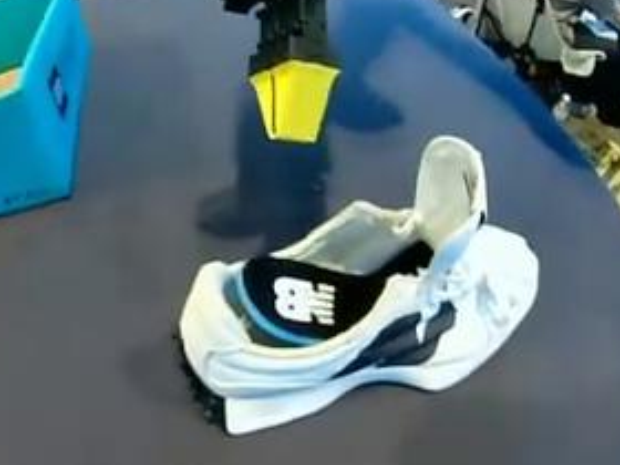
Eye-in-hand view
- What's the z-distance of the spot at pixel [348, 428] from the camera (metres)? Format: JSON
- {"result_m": 0.308}
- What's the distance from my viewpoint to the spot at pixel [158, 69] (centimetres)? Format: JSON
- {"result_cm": 60.5}
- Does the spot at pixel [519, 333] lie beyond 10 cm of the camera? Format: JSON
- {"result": true}
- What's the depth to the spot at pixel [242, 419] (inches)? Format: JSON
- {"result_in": 11.5}
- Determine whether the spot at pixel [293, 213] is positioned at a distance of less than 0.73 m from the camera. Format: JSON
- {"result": true}
